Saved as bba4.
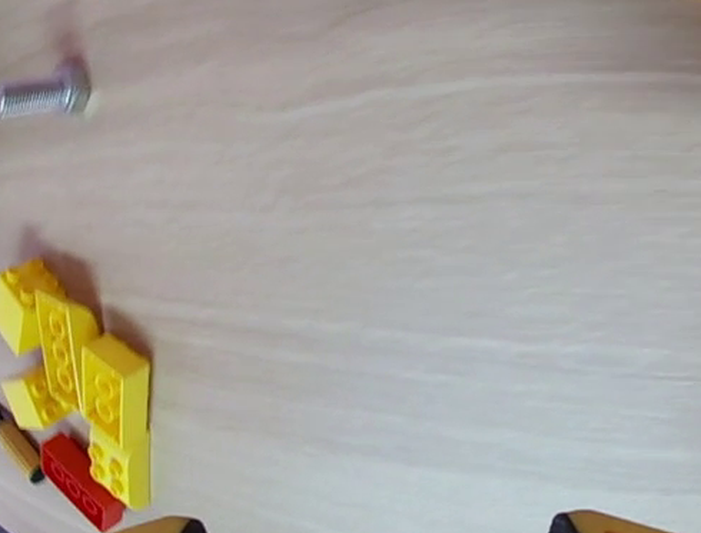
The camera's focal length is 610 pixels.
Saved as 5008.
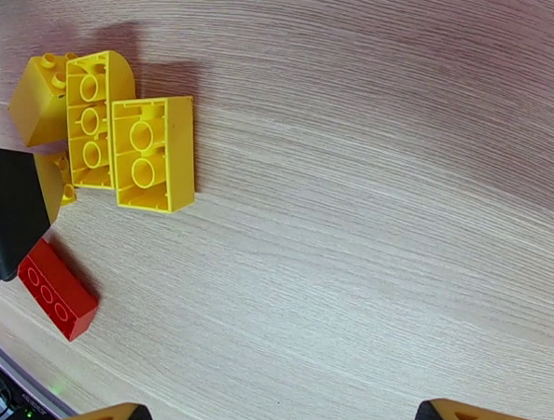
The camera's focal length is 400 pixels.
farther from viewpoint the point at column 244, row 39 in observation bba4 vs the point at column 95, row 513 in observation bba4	The point at column 95, row 513 in observation bba4.
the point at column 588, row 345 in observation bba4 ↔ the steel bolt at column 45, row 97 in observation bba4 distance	0.25 metres.
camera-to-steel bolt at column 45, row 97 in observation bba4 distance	0.24 metres.
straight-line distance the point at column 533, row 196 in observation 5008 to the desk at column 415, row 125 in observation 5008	0.05 metres.
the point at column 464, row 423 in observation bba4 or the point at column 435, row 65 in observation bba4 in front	The point at column 435, row 65 in observation bba4.
